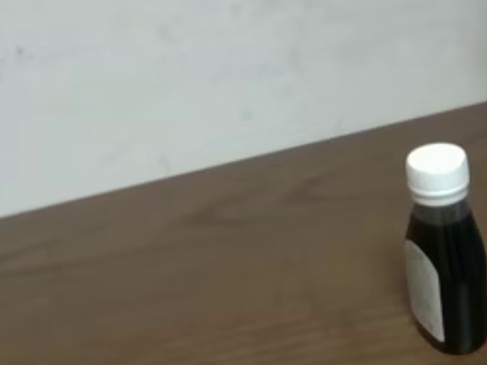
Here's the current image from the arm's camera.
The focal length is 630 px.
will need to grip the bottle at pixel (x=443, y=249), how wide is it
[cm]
Approximately 4.0 cm

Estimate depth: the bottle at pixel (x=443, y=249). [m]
Approximately 0.314 m

